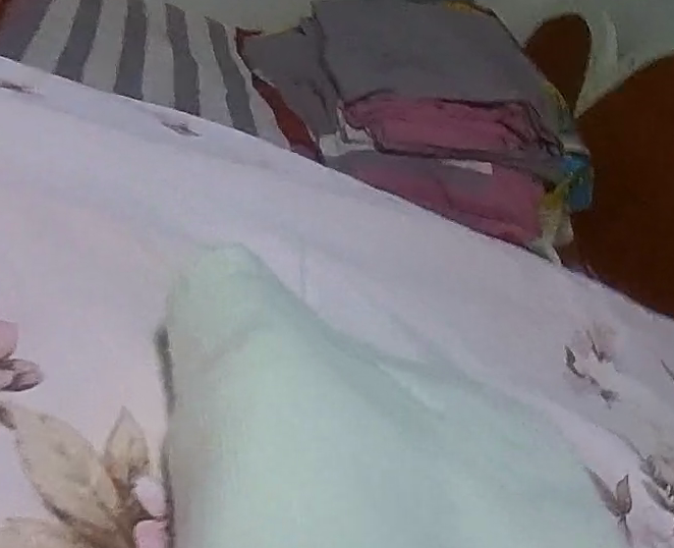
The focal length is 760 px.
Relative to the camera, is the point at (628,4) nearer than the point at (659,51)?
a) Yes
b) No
b
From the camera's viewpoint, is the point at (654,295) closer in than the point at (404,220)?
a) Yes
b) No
b
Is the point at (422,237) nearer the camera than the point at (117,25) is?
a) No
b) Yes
b
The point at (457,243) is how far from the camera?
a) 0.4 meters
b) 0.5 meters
b
